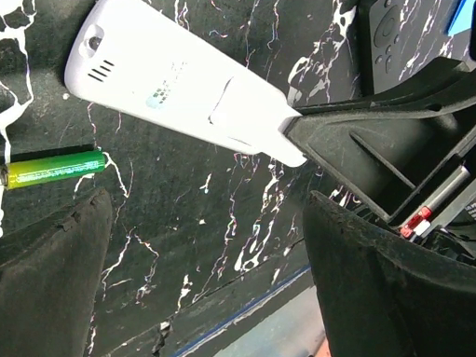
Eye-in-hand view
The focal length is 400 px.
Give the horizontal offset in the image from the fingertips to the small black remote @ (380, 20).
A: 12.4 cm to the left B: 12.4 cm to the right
B
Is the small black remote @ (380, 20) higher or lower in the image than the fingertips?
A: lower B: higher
B
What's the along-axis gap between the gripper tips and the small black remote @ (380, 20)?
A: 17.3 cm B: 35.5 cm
A
